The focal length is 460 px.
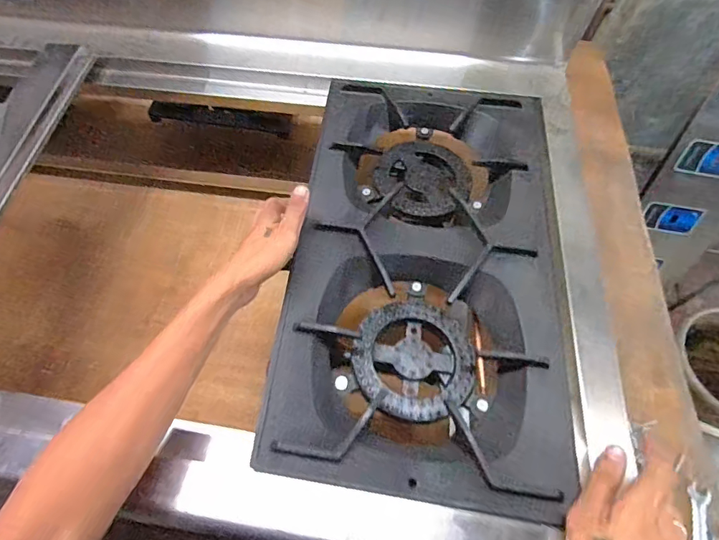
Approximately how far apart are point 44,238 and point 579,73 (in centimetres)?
119.5

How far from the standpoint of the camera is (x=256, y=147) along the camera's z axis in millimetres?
1047

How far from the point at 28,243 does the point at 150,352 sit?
23.81 inches

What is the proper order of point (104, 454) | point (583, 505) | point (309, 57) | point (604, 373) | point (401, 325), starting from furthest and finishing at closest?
point (309, 57) → point (401, 325) → point (604, 373) → point (583, 505) → point (104, 454)

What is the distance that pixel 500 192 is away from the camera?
597 millimetres

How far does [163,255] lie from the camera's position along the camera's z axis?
81.4 centimetres

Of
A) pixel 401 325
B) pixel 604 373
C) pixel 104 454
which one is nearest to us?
pixel 104 454

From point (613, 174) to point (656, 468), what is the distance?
2.405ft

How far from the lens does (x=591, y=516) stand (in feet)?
1.277

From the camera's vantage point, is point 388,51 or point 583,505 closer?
point 583,505

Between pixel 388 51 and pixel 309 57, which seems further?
pixel 388 51

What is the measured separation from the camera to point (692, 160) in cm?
102.9

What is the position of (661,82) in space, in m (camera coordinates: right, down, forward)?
(0.742, -0.467, 1.206)

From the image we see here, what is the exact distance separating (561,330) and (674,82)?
104.6cm

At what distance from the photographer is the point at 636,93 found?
123.6 centimetres

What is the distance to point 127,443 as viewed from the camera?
0.329m

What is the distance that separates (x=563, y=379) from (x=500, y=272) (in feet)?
0.411

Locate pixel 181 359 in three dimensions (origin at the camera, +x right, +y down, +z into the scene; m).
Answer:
(-0.153, 0.076, 0.378)

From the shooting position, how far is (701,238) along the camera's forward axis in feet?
3.686

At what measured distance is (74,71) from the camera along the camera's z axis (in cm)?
62.9

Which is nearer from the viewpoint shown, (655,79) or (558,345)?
(558,345)

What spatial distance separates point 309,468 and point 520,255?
0.322 m

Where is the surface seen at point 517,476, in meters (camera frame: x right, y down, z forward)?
(0.136, 0.180, 0.424)
